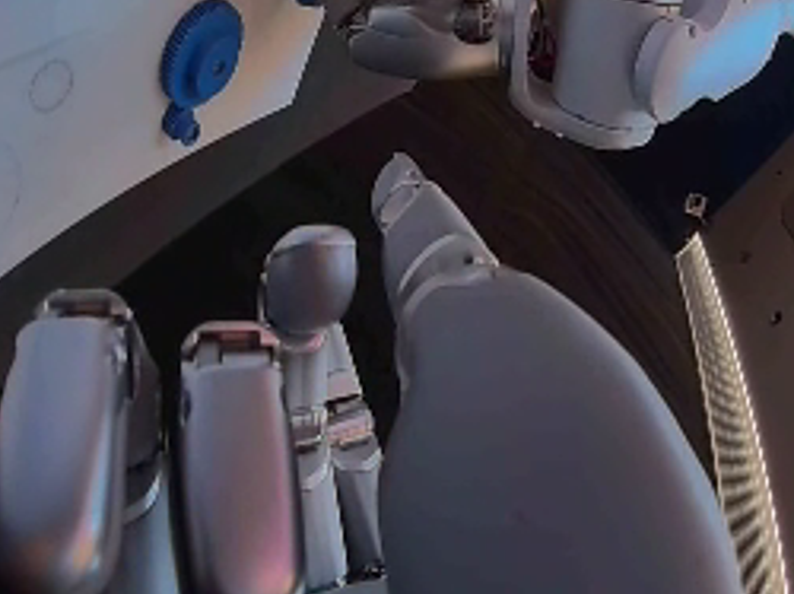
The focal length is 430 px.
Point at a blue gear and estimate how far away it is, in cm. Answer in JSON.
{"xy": [204, 49], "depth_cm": 21.2}
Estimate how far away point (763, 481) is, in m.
1.322
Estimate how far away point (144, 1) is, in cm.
16.7
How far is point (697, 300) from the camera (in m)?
2.285
